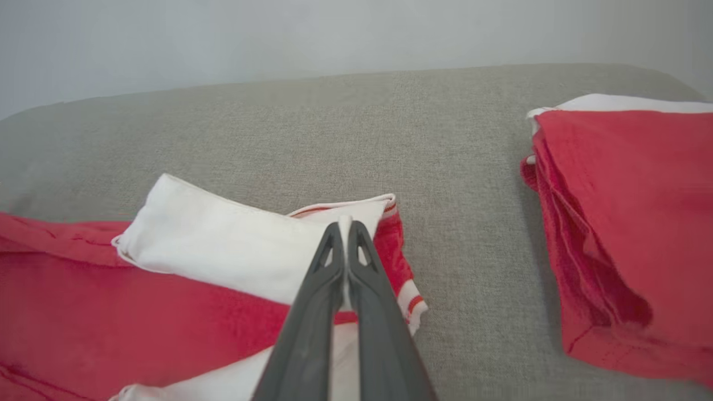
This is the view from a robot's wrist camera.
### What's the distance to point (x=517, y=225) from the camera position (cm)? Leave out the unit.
18

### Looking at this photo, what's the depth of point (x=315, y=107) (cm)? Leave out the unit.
30

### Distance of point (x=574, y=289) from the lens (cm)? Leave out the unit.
13

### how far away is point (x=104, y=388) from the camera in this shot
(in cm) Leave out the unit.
15

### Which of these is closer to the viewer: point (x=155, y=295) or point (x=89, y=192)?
point (x=155, y=295)

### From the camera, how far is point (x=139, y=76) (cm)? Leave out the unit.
58

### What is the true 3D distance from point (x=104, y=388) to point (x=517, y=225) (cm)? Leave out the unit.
27

